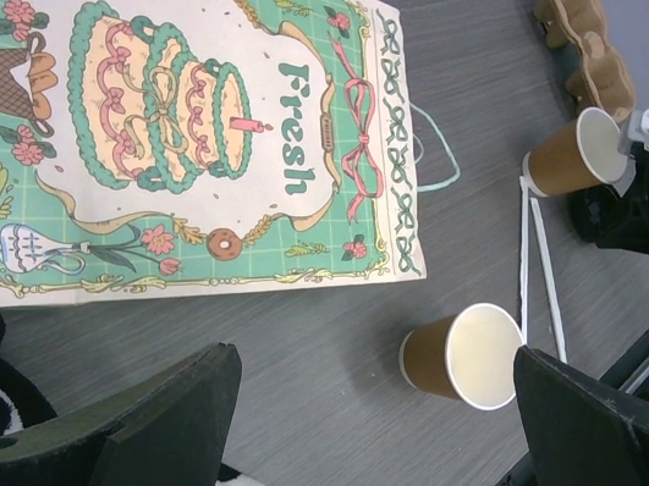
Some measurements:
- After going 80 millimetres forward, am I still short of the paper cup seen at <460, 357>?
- yes
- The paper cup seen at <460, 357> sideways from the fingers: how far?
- 6.4 centimetres to the right
